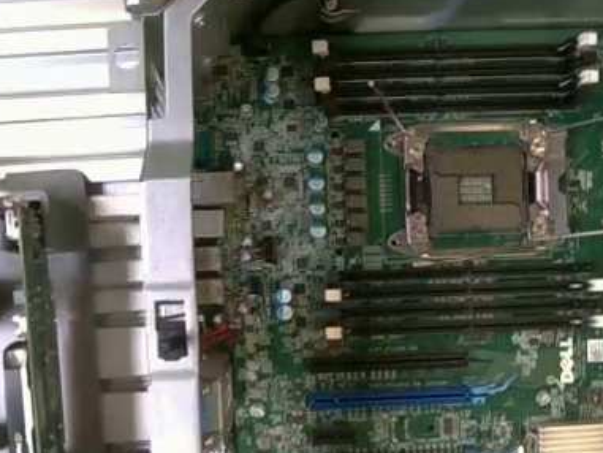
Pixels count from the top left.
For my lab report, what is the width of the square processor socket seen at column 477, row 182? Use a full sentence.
The width across the square processor socket seen at column 477, row 182 works out to 5.8 centimetres.
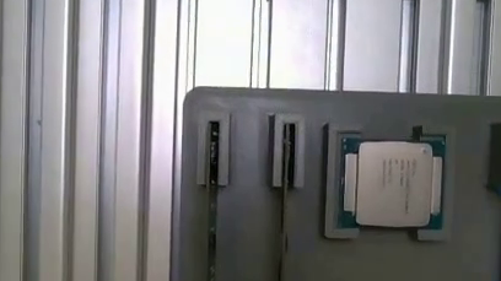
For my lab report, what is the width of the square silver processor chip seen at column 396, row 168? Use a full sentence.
The width across the square silver processor chip seen at column 396, row 168 works out to 3.8 centimetres.
